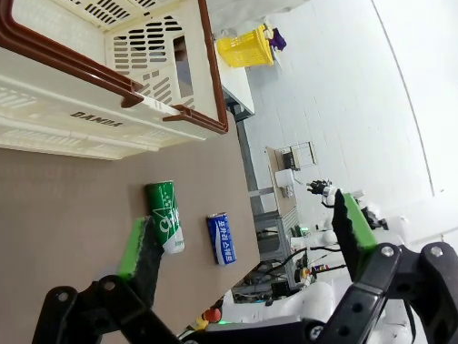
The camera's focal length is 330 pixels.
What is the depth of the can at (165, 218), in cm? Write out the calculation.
True size ~ 13.1 cm
Edges: (158, 183), (172, 253)
Apparent size = sqrt((172 - 158)**2 + (253 - 183)**2) = 71 px
Distance from the camera = focal length * true size / apparent size = 330 * 13.1 / 71 = 60.9 cm
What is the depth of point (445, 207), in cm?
385.6
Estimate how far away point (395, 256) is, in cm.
8.9
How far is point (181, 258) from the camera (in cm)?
65.2
